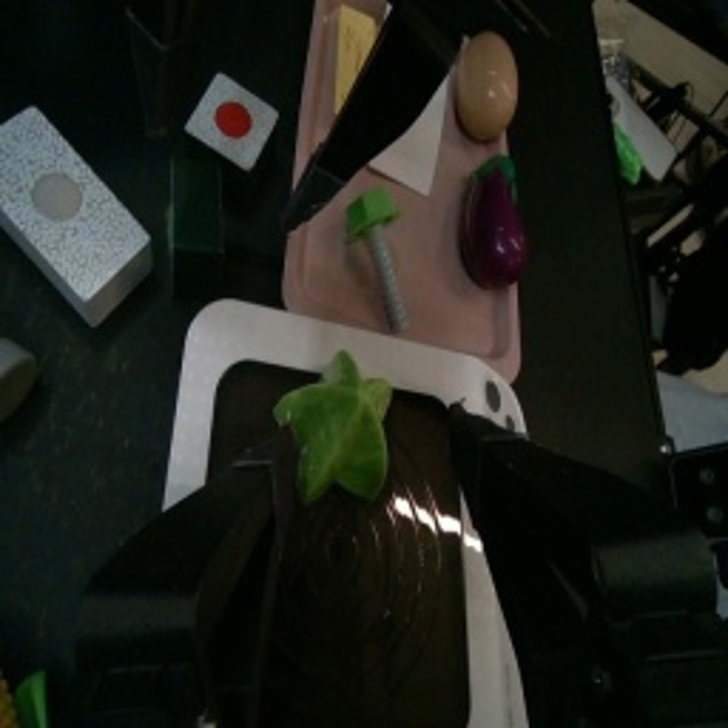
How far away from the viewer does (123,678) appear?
69 millimetres

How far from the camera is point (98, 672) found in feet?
0.23

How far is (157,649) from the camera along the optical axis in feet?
0.23

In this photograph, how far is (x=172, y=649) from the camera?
2.71 inches

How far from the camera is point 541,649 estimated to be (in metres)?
0.10

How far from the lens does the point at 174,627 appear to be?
0.226 ft

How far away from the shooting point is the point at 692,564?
72 mm
